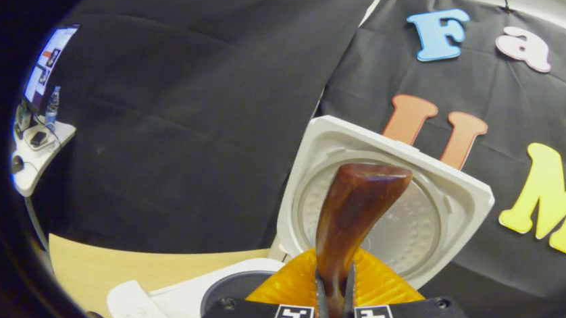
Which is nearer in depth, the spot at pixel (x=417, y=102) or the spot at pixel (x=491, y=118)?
the spot at pixel (x=491, y=118)
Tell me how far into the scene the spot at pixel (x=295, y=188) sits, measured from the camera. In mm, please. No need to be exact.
220 millimetres or so.
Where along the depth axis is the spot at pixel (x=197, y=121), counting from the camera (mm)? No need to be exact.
Around 618 millimetres.
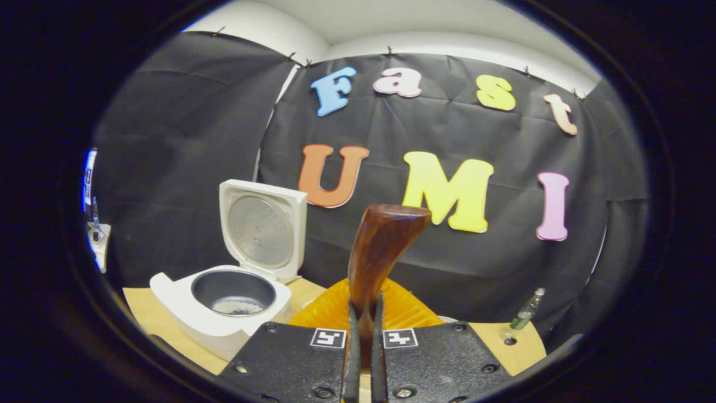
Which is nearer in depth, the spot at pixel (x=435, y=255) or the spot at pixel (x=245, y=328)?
the spot at pixel (x=245, y=328)
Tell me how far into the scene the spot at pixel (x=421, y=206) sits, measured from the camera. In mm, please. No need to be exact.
669 millimetres or so.
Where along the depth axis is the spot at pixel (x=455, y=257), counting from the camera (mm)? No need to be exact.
Around 588 millimetres.
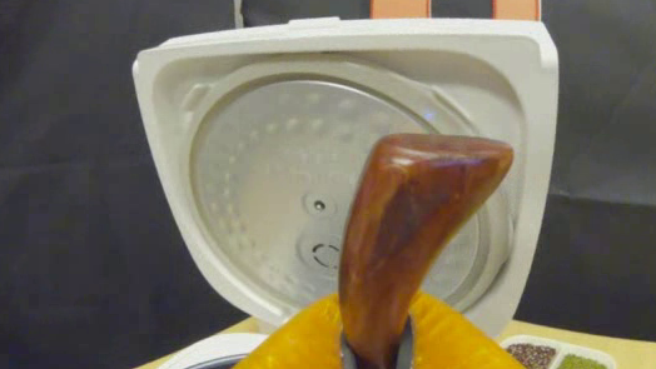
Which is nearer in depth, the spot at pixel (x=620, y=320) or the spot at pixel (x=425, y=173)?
the spot at pixel (x=425, y=173)
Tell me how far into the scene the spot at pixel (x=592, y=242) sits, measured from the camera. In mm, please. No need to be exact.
473 millimetres or so.
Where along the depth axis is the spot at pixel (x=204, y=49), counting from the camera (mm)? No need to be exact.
Around 154 millimetres.
